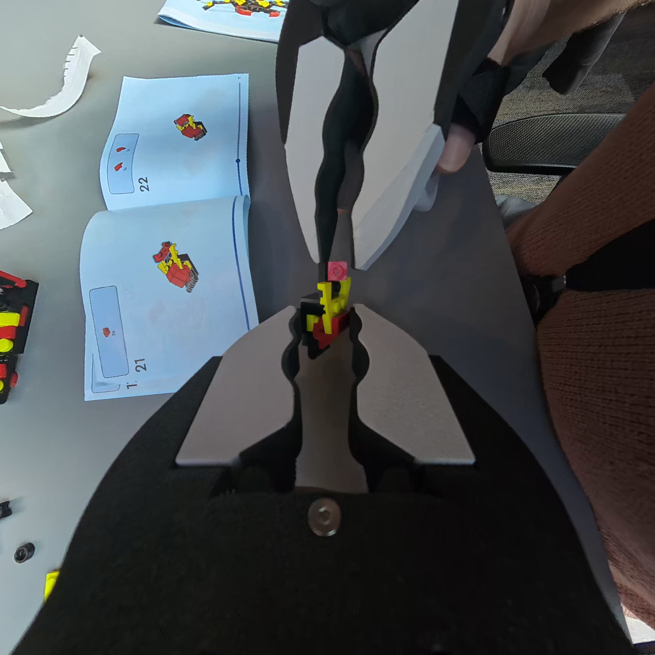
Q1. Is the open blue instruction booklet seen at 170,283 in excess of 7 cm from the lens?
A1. Yes.

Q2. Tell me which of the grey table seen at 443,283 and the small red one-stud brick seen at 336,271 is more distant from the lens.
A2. The grey table is farther.

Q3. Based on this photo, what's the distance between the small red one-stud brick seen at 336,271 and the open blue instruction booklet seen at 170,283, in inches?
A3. 4.3 in or so.

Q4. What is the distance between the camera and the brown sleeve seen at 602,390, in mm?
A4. Somewhere near 130 mm.

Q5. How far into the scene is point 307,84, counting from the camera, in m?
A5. It's 0.119 m away.

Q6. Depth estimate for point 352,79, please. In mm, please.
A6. I'd estimate 112 mm.

